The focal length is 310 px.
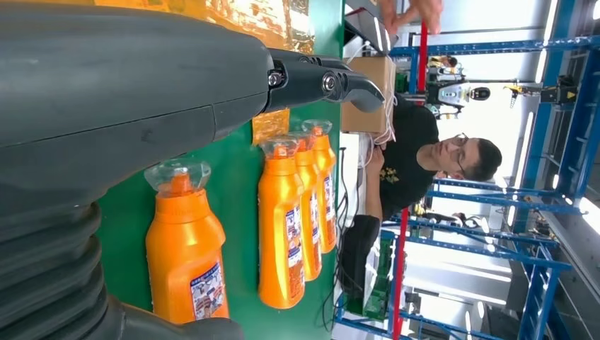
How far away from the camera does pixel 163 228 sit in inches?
11.79

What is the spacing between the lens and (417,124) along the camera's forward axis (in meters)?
1.41

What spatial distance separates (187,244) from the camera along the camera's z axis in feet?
0.99
